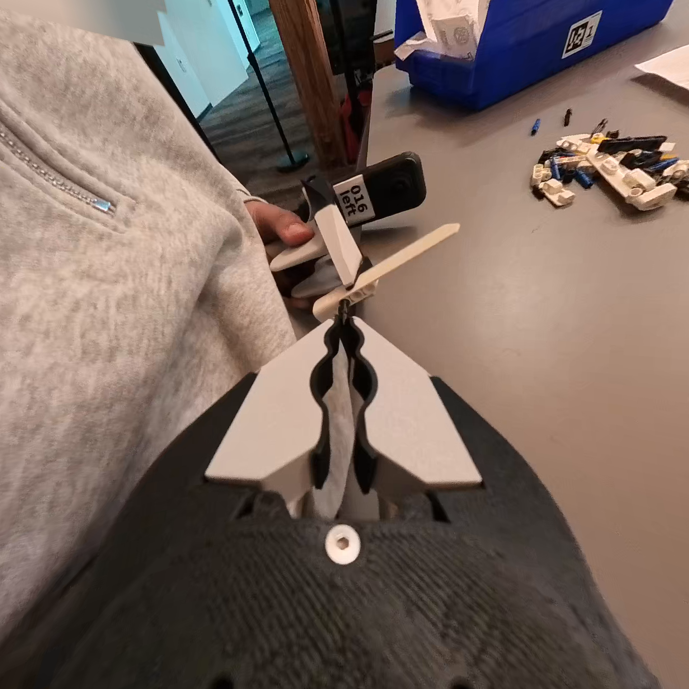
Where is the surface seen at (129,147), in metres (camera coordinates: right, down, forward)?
(-0.104, -0.095, 0.140)

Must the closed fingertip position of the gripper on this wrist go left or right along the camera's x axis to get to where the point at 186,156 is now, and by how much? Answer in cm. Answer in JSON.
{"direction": "left", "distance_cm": 9.3}

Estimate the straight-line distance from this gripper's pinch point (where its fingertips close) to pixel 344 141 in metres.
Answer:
2.001

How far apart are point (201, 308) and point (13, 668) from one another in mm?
130

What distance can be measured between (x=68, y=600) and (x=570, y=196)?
37.8 centimetres

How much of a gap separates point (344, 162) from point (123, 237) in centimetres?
202.3

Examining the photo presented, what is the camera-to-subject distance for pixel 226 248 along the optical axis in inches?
6.88

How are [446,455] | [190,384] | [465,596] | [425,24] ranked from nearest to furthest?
[465,596] < [446,455] < [190,384] < [425,24]

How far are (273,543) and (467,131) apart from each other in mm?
464

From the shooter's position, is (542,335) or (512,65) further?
(512,65)

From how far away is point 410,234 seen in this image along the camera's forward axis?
0.942 feet

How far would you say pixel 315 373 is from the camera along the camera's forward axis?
0.095m

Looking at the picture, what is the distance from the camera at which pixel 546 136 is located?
0.311 metres

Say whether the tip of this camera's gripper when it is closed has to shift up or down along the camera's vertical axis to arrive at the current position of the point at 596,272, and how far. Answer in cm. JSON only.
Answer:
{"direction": "up", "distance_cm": 3.7}

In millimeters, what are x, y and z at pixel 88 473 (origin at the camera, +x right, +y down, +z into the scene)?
(-71, 36, 80)

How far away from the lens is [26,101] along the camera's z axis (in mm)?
105

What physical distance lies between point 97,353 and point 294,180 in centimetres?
223.0

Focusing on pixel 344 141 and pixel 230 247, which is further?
pixel 344 141

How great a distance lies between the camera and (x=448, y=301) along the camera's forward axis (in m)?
0.231

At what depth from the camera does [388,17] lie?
25.94 inches

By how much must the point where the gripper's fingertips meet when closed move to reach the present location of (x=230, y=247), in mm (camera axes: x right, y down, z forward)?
(-70, -45, 25)

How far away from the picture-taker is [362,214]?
0.282 m

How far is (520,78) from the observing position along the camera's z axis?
361mm

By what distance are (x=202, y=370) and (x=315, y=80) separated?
1955mm

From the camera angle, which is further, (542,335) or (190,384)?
(542,335)

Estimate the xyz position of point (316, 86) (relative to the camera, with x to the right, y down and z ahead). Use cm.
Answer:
(-14.9, -136.9, 153.2)

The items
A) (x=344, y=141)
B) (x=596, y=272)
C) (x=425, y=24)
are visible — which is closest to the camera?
(x=596, y=272)
